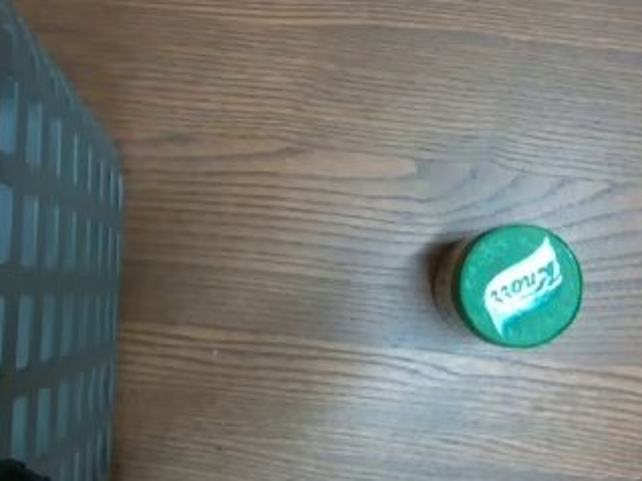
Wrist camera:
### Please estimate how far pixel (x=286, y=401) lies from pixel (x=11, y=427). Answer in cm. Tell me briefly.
Looks like 21.8 centimeters.

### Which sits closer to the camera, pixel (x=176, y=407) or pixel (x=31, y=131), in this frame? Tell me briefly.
It's pixel (x=31, y=131).

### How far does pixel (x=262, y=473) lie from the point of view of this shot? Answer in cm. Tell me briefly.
41.3 centimeters or so.

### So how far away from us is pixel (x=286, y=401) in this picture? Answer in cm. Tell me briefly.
The camera is 41.6 centimeters from pixel (x=286, y=401).

